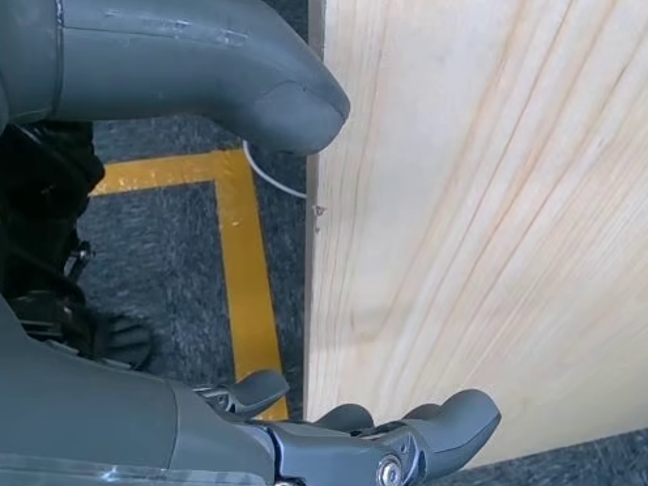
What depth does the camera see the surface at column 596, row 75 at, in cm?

14.8 centimetres, roughly.

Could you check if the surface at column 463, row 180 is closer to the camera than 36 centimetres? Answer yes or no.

Yes.

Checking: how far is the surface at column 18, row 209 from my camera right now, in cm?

The depth is 44.4 centimetres.

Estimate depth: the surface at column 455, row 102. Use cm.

Looks like 14.7 centimetres.

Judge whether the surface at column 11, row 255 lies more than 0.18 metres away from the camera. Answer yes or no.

Yes.

